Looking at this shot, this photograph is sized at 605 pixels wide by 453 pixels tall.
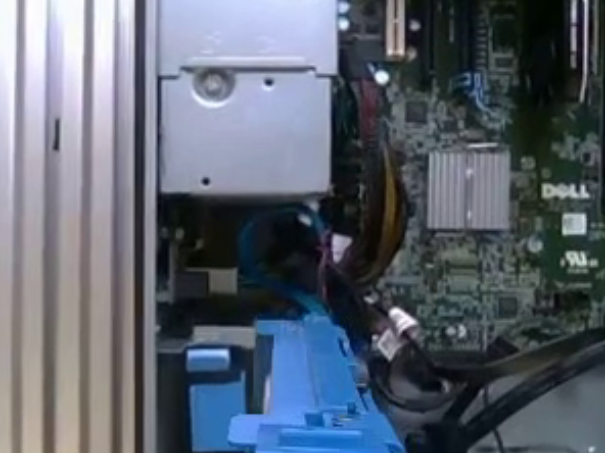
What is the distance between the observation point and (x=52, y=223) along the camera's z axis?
45.6cm

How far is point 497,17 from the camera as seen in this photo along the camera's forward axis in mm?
447

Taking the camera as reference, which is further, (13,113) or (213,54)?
(13,113)

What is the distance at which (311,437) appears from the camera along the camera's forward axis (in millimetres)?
130

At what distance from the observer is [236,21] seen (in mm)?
294

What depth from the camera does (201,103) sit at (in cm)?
29.5

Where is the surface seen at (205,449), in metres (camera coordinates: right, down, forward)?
(-0.037, 0.085, 0.302)

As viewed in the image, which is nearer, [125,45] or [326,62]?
[326,62]

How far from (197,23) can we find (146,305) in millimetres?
104

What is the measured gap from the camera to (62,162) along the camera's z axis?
1.498ft

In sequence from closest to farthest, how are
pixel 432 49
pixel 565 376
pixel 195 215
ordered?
pixel 565 376, pixel 195 215, pixel 432 49

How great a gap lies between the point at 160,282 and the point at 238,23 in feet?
0.335

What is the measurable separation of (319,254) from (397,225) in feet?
0.127

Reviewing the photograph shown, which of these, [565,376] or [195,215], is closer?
[565,376]

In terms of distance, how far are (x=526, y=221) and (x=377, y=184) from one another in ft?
0.391

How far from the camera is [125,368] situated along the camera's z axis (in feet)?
1.499

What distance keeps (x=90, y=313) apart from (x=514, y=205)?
0.244 metres

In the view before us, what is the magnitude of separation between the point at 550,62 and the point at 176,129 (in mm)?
195

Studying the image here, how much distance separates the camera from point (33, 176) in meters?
0.455

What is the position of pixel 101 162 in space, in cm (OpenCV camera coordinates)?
(-11.6, -3.7, 45.8)

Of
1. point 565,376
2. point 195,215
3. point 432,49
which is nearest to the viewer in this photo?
point 565,376

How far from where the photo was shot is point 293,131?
297 mm

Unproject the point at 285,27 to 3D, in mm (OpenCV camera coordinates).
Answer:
(-7, -72, 296)
